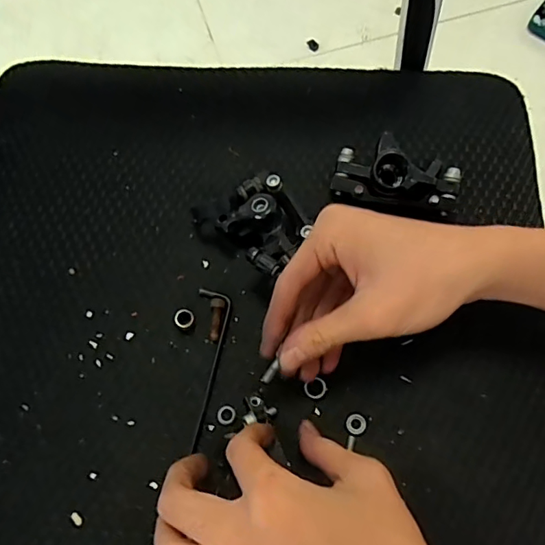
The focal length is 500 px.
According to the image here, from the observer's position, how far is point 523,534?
0.288 m

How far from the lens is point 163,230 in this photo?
1.174ft

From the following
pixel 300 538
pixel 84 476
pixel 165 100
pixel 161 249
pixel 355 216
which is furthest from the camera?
pixel 165 100

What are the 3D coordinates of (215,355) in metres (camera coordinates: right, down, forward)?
(-0.038, 0.055, 0.331)

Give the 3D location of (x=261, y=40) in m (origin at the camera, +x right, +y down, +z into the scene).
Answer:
(-0.022, -0.457, 0.983)

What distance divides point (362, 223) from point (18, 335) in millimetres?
241

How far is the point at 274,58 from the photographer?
38.20 inches

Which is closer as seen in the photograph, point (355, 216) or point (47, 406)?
point (355, 216)

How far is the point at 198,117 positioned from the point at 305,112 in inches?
3.24

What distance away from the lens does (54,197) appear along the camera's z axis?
0.368 m

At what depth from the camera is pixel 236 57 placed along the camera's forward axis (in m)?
0.980

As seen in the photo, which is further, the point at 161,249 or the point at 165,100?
the point at 165,100

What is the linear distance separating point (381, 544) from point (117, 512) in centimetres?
16.4

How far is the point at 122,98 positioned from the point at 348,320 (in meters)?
0.265

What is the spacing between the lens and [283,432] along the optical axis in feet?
1.024

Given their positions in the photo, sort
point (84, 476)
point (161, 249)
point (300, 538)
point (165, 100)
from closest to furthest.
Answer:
point (300, 538), point (84, 476), point (161, 249), point (165, 100)

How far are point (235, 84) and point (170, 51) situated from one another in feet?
2.069

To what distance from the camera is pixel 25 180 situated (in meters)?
0.372

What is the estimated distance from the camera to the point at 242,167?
0.371 metres

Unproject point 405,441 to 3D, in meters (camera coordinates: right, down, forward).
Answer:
(0.082, 0.104, 0.307)

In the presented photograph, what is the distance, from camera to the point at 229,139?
376 mm

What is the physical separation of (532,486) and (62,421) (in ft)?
0.953

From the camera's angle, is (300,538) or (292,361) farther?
(292,361)
